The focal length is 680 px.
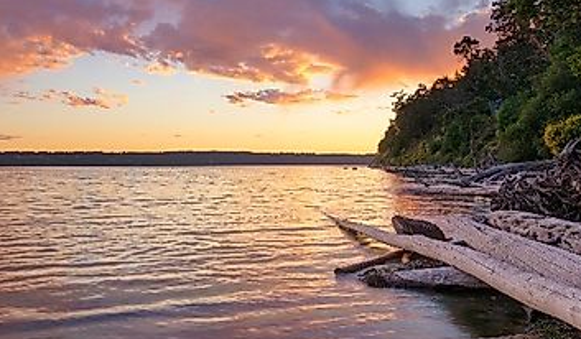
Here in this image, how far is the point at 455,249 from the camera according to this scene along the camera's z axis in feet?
38.0

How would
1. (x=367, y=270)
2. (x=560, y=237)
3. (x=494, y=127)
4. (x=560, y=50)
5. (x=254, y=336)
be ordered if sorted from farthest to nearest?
1. (x=494, y=127)
2. (x=560, y=50)
3. (x=367, y=270)
4. (x=560, y=237)
5. (x=254, y=336)

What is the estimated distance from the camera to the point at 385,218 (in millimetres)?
23420

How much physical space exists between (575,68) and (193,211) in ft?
49.6

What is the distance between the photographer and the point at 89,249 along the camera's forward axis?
15.5 metres

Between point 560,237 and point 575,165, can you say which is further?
point 575,165

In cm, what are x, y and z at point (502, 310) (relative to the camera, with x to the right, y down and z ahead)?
(287, 191, 985)

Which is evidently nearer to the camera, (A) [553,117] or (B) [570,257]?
(B) [570,257]

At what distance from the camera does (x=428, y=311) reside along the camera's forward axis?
9.75m

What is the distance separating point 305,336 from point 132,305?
2.90m

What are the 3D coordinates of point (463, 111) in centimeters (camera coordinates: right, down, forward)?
(1840, -651, 7579)

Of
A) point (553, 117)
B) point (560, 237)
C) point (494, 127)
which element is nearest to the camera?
point (560, 237)

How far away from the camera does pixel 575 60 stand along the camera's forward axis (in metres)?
19.0

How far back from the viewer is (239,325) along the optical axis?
8655 millimetres

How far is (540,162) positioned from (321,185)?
20.4 metres

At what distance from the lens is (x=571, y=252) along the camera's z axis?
9290 millimetres

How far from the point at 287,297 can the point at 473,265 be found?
2.81m

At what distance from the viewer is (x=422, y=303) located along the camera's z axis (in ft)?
33.7

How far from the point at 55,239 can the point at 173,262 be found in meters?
5.36

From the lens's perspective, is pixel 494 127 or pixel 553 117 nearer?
pixel 553 117

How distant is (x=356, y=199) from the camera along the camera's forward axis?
112 feet

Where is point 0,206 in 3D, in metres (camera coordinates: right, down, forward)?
(-13.59, 1.73, 30.47)

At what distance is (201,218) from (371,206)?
319 inches
